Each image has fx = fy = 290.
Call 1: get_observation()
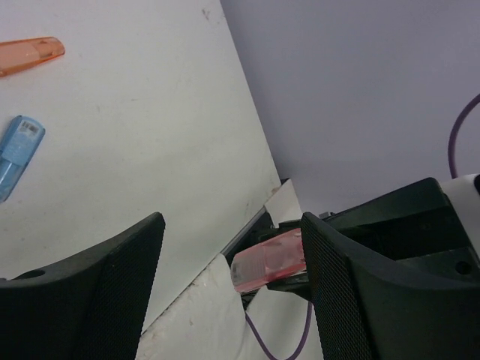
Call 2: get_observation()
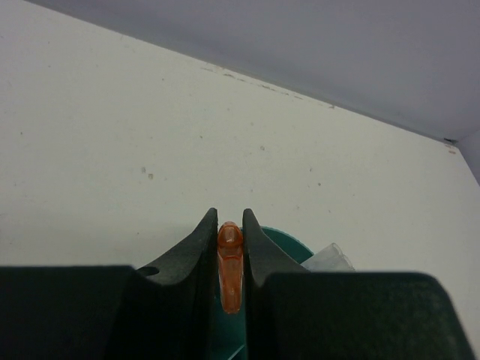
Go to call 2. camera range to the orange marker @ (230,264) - 14.0 cm
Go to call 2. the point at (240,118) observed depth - 46.3 cm
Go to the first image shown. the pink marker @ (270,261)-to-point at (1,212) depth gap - 8.3 cm
